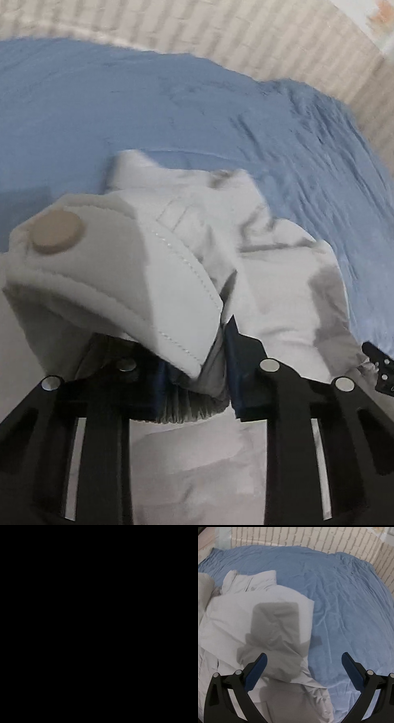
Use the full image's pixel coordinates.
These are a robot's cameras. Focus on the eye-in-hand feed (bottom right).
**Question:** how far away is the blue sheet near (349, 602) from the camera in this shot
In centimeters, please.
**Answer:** I'd estimate 32.3 cm.

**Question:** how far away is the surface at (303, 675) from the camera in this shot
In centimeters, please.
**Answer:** I'd estimate 13.1 cm.

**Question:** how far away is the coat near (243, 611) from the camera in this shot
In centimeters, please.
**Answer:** I'd estimate 15.8 cm.

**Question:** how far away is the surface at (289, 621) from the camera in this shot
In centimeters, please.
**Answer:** I'd estimate 18.7 cm.

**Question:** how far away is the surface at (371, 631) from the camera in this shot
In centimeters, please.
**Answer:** I'd estimate 26.0 cm.

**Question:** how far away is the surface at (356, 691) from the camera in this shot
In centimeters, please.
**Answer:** I'd estimate 15.5 cm.

